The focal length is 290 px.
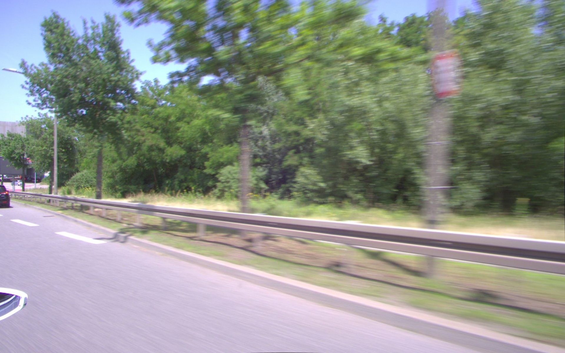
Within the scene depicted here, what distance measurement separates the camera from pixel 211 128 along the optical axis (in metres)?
21.0

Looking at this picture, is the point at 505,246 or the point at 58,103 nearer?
the point at 505,246

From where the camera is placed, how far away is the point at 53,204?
791 inches

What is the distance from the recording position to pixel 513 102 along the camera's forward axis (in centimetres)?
803

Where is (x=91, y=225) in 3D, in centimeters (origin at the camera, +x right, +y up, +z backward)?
(-680, -148, -1025)

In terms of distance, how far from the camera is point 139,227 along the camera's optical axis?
908 centimetres

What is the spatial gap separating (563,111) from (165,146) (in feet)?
74.4

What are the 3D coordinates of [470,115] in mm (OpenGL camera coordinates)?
(5609, 1903, -8645)

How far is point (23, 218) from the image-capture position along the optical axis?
522 inches

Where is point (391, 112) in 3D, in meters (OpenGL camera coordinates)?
(3.52, 2.16, -9.33)

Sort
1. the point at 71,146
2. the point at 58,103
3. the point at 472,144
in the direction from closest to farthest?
the point at 472,144 < the point at 58,103 < the point at 71,146

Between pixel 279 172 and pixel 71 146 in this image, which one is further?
pixel 71 146

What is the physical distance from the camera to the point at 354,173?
1294cm

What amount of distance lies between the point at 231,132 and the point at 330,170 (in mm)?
5612

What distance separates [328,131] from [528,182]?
6695 millimetres

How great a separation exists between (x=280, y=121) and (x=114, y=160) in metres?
14.2

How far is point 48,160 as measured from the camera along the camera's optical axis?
2416 cm

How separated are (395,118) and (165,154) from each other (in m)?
16.9

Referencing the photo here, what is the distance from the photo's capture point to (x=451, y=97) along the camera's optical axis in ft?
13.0

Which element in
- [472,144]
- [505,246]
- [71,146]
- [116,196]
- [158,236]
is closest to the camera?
[505,246]

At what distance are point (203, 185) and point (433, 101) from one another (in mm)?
21257

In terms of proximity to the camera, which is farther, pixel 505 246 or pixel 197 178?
pixel 197 178

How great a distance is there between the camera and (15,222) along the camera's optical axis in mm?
11651
